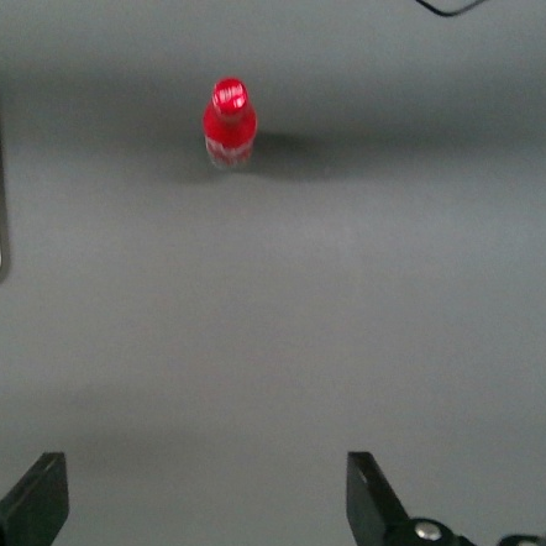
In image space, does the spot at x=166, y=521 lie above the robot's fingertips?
No
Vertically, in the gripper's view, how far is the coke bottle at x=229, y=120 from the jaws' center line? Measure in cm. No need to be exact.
Up: 17 centimetres
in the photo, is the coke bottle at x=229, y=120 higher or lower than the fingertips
Higher
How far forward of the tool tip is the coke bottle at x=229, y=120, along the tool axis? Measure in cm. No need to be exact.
28 centimetres
